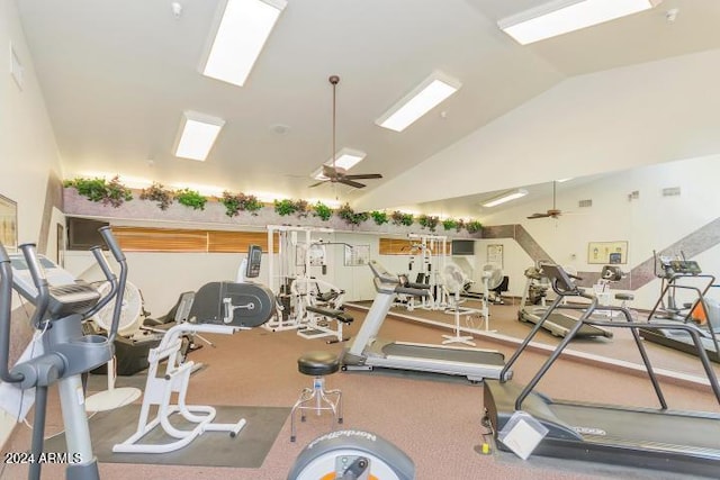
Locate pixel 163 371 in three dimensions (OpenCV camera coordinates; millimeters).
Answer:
(-2306, 1546, 4141)

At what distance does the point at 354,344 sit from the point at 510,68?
3.93 m

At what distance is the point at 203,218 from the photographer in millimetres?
6719

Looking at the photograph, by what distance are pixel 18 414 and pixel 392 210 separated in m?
7.34

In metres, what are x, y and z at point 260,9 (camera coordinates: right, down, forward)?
(-0.84, -1.95, 2.98)

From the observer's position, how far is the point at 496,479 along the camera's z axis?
2.19 metres

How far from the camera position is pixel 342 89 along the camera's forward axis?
173 inches

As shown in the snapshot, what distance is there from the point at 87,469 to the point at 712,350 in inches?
235

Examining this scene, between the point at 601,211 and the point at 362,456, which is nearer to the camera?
the point at 362,456

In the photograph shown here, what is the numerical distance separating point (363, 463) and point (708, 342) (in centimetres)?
531

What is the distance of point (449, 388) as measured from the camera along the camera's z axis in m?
3.62

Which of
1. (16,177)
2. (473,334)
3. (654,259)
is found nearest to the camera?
(16,177)

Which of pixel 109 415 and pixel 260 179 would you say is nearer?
pixel 109 415

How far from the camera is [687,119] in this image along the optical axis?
12.6ft

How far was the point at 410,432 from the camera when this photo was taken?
274 centimetres

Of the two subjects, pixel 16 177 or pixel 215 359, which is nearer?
pixel 16 177

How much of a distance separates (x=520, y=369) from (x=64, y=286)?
4338 millimetres

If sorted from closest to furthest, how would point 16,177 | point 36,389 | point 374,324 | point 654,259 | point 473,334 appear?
point 36,389, point 16,177, point 374,324, point 654,259, point 473,334

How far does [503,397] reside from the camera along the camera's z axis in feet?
8.82

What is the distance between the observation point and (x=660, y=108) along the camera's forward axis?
4.02 meters

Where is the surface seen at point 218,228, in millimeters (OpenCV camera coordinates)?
(-2922, -233, 7297)

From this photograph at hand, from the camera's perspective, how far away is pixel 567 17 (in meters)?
3.28

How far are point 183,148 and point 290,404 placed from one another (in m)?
4.01
